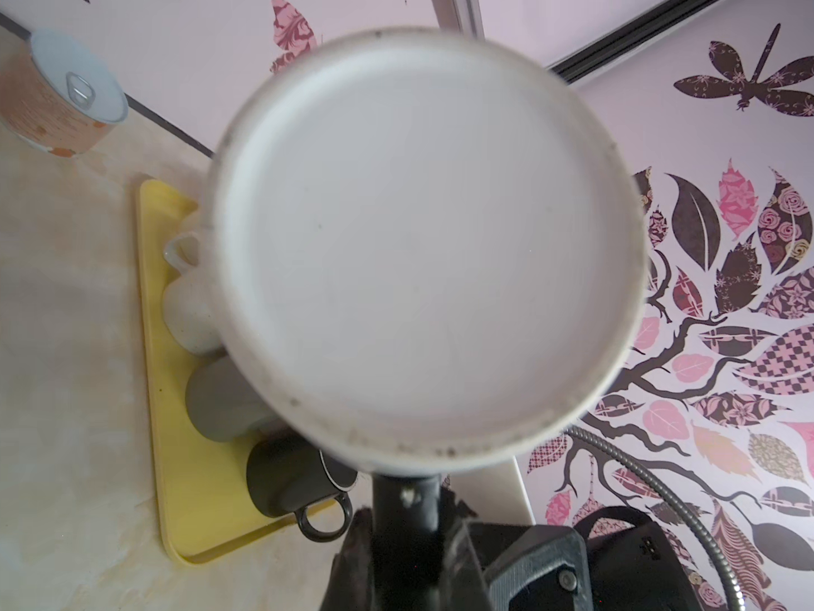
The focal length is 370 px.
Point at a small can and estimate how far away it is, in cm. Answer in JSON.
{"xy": [55, 98], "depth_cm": 30.2}
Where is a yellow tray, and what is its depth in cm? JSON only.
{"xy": [160, 406], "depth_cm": 34.5}
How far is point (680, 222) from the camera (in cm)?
62.9
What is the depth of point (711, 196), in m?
0.618
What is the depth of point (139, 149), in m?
0.440
